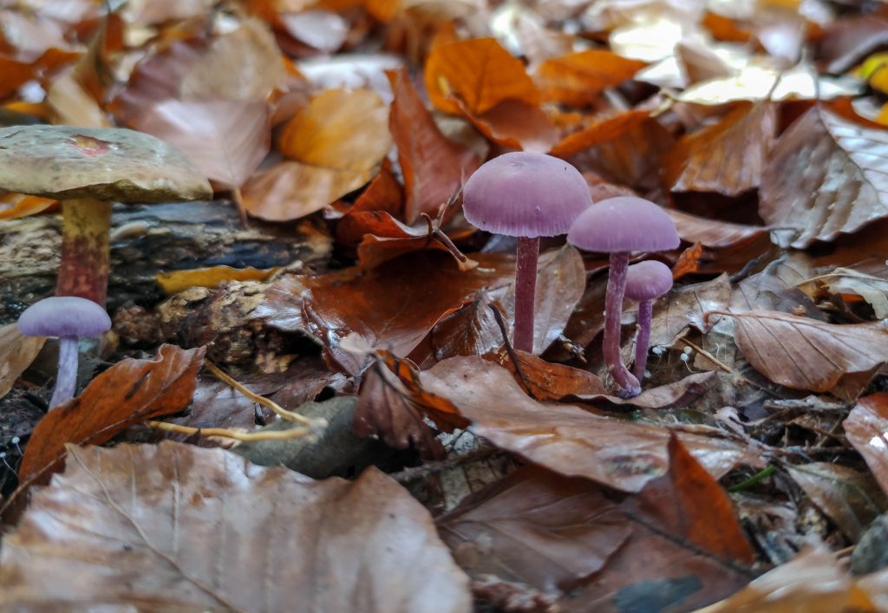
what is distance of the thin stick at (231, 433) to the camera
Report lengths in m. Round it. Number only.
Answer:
0.23
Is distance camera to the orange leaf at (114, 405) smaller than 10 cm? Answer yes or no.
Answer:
no
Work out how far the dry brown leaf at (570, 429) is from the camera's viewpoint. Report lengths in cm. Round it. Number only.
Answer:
21
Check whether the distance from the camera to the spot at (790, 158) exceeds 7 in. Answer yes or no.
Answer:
yes
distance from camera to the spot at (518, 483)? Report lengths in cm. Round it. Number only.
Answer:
20
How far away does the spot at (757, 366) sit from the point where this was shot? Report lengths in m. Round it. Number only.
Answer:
0.24
